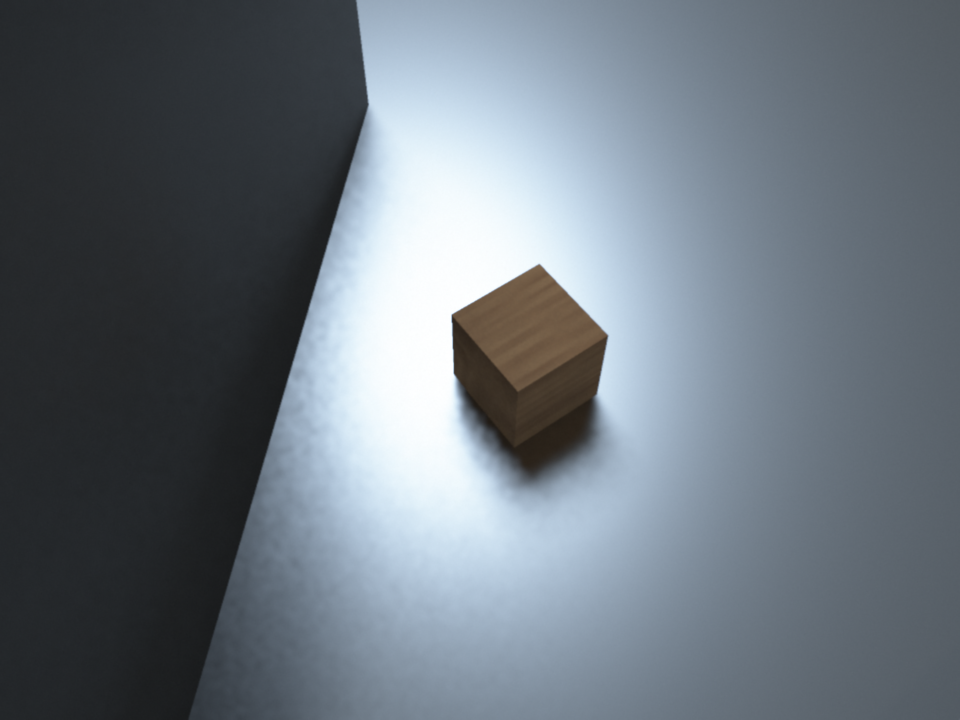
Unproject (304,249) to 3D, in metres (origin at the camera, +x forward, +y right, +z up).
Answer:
(0.271, -0.047, 0.030)

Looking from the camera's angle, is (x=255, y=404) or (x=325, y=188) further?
(x=325, y=188)

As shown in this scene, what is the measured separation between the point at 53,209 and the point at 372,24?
0.771 feet

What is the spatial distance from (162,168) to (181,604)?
3.60 inches

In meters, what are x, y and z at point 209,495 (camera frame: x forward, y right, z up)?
(0.217, -0.059, -0.029)

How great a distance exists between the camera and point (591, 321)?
0.247 metres

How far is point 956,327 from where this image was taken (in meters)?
0.280

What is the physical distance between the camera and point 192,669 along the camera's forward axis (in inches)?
8.66

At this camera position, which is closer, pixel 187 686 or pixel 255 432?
pixel 187 686

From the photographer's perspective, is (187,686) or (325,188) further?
(325,188)

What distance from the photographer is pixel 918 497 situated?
0.251m

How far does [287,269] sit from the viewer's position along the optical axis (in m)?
0.257

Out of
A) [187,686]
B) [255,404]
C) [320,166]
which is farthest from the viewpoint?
[320,166]

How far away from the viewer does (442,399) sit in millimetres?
267

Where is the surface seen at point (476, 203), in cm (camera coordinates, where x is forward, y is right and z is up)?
(30.5, -0.1, 4.8)

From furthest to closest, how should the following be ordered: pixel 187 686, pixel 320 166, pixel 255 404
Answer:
pixel 320 166, pixel 255 404, pixel 187 686

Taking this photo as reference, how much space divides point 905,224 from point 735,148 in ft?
0.185

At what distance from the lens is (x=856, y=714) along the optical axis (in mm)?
222

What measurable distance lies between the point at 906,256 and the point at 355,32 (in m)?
0.176

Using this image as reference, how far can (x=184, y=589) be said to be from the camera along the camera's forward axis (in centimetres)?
20.9

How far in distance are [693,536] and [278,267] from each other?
122 millimetres

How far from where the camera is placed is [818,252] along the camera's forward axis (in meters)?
0.295
